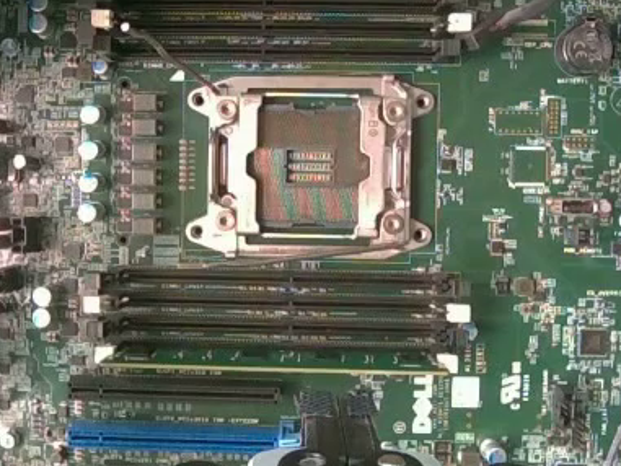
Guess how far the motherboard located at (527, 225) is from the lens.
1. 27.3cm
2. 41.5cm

1

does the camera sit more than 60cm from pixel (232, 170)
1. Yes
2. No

2

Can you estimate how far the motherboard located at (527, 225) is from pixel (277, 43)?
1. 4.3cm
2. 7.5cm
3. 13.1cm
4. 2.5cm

3

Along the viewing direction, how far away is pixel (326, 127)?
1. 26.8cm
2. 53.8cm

1

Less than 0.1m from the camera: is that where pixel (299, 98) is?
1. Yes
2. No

2

